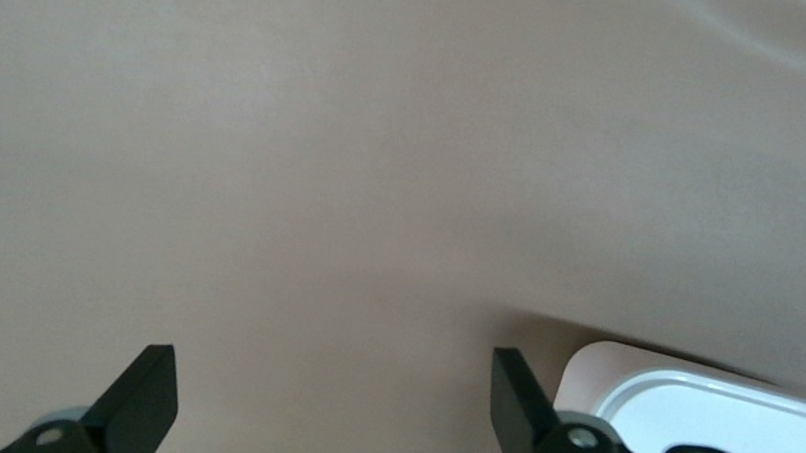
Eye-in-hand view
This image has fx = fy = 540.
Q: how much do we translate the arm in the plane normal to the approach direction to target the box located at (697, 409)
In cm, please. Roughly is fine. Answer in a sentence.
A: In the plane normal to the approach direction, the tool must move to align with the box located at (697, 409) by 28 cm to the right and 15 cm down.
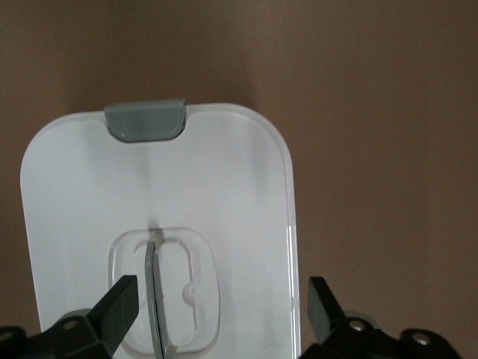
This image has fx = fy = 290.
Q: how much do we translate the arm in the plane normal to the approach direction to target the recessed handle located at (158, 296)
In cm, please. Roughly is fine. Answer in a sentence.
A: In the plane normal to the approach direction, the tool must move to align with the recessed handle located at (158, 296) by 6 cm to the left and 5 cm down.
